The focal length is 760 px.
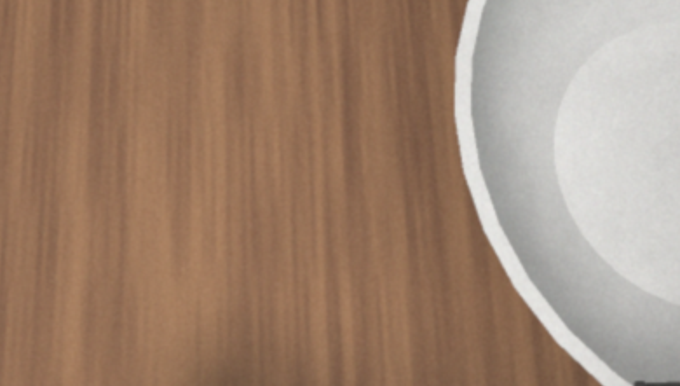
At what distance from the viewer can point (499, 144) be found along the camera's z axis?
161 millimetres

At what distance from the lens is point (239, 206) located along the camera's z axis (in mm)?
174

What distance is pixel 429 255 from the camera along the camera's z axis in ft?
0.572

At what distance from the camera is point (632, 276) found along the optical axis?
17.2 cm

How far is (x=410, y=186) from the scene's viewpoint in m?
0.178

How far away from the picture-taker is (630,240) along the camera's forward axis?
0.571 feet

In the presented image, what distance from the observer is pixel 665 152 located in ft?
0.589

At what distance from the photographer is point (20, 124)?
0.175 metres

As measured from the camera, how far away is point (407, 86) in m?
0.183
